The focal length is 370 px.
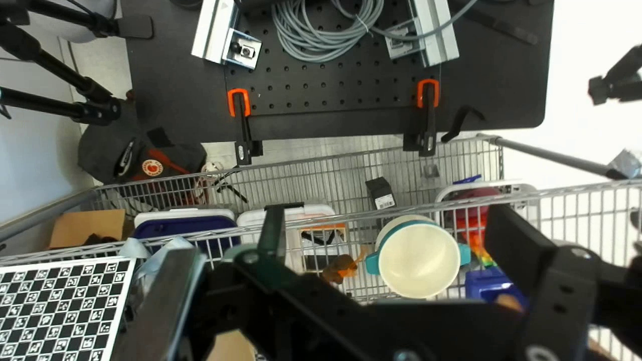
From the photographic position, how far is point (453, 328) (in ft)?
0.28

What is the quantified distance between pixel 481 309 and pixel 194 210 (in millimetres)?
1126

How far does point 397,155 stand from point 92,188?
108.9cm

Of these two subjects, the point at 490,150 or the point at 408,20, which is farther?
the point at 490,150

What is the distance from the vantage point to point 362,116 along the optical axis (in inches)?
21.11

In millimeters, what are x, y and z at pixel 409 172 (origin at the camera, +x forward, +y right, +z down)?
(1280, 306, -32)

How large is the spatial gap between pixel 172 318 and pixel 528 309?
0.08 meters

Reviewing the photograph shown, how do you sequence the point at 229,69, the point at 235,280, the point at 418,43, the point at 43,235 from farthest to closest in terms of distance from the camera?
the point at 43,235, the point at 229,69, the point at 418,43, the point at 235,280

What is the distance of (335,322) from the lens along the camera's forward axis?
0.262ft

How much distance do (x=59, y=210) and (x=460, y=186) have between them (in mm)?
1221

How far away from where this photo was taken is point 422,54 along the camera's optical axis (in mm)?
480

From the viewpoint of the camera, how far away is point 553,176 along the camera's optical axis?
3.672ft

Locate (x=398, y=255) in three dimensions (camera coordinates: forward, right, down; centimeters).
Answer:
(59.0, 12.3, 11.9)

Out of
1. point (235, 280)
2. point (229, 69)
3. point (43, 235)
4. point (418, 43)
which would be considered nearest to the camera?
point (235, 280)

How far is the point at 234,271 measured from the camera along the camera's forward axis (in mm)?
110

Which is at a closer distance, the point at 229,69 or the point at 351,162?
the point at 229,69

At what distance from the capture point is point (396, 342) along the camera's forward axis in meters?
0.07

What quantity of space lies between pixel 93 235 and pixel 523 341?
123.2 centimetres

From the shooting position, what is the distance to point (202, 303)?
0.11 metres

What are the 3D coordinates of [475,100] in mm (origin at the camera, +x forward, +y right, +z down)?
(518, 217, -114)

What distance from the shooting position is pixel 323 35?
494 mm

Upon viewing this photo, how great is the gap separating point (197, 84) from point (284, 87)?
13.0 cm
